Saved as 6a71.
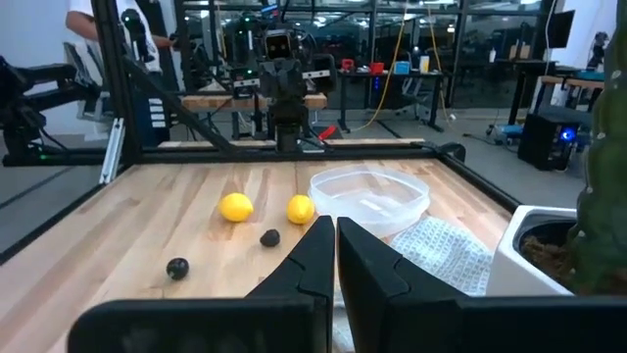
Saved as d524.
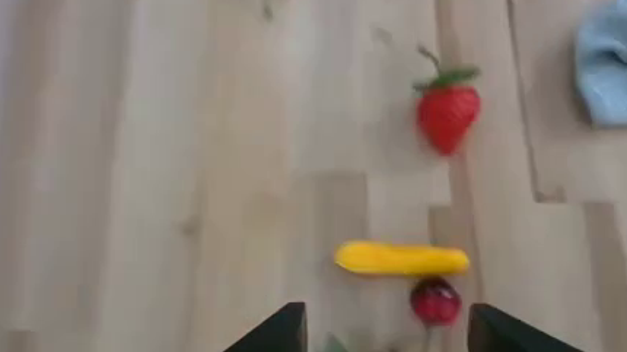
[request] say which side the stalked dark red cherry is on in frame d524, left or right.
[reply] right
